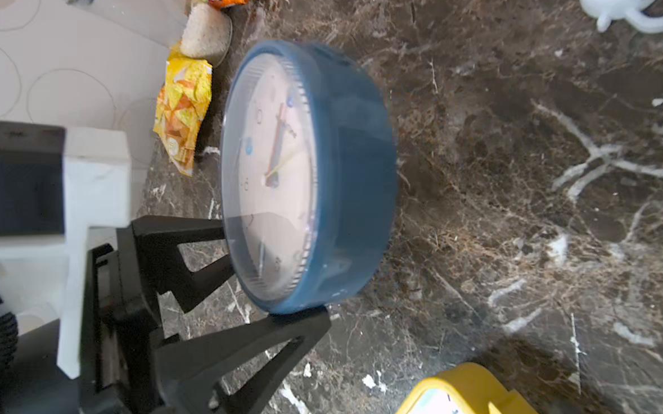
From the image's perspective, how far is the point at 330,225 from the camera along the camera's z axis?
14.3 cm

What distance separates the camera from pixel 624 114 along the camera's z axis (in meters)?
0.17

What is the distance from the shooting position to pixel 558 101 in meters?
0.20

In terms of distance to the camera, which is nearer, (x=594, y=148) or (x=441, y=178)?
(x=594, y=148)

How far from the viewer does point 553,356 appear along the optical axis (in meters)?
0.18

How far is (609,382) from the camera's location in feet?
0.53

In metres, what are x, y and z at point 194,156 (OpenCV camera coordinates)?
(-0.172, -0.060, 0.500)

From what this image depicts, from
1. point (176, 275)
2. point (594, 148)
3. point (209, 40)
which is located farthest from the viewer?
point (209, 40)

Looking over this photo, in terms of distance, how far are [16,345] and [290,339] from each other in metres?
0.11

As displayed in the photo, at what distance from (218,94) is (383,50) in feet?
0.85

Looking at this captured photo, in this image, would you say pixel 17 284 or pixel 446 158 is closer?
pixel 17 284

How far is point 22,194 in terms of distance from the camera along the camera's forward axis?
13.5cm

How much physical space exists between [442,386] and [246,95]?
17.6 centimetres

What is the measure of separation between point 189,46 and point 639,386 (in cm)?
50.6

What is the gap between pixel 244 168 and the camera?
0.753 feet

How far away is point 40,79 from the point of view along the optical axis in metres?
0.56

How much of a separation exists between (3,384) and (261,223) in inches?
4.89

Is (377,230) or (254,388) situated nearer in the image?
(377,230)

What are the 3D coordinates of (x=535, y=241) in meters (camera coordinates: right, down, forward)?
(0.110, 0.017, 0.193)

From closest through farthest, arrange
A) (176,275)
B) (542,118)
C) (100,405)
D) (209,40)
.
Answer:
1. (100,405)
2. (542,118)
3. (176,275)
4. (209,40)

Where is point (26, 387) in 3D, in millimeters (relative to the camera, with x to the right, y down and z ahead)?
(-128, 72, 171)

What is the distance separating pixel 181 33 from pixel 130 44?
0.20 metres

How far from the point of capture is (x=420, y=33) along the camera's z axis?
0.27m
